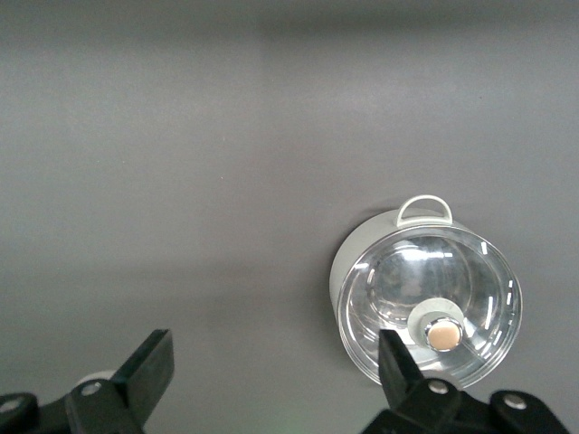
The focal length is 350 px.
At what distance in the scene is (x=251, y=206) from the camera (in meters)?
0.577

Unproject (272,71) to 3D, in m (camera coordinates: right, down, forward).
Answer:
(-0.030, -0.226, 0.538)

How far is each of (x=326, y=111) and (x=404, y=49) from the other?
14.9 cm

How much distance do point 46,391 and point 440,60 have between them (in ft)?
2.933

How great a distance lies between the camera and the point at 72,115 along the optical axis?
0.560 metres

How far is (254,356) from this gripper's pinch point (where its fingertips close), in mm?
501

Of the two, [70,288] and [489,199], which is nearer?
[489,199]

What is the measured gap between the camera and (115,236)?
59.4 centimetres

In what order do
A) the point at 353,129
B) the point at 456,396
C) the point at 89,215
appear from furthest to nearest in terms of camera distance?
1. the point at 89,215
2. the point at 353,129
3. the point at 456,396

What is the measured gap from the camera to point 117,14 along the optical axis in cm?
53.1

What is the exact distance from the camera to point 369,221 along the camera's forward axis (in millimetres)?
543

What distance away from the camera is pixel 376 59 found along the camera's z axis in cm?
53.0

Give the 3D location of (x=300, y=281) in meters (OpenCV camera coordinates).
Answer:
(0.015, 0.108, 0.597)

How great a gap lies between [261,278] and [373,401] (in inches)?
12.12

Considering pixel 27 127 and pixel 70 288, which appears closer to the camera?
pixel 27 127

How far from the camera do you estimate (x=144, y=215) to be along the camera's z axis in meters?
0.585

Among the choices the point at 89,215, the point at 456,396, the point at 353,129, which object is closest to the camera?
the point at 456,396

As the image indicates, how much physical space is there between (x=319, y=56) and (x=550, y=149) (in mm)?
389

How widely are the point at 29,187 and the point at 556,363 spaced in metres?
0.956

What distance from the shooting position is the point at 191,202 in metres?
0.579

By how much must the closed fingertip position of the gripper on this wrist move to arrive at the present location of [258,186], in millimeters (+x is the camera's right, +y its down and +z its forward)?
(-44, -111, 407)

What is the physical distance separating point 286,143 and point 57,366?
1.917 ft

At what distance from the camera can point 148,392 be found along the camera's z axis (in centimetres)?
12.8

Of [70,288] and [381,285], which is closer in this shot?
[381,285]

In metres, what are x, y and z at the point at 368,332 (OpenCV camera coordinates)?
(0.113, 0.168, 0.513)

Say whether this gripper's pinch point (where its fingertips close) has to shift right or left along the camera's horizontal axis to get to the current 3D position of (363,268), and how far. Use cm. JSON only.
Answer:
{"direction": "right", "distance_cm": 10.5}

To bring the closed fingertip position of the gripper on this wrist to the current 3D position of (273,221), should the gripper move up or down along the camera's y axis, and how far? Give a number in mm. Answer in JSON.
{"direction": "up", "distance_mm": 55}
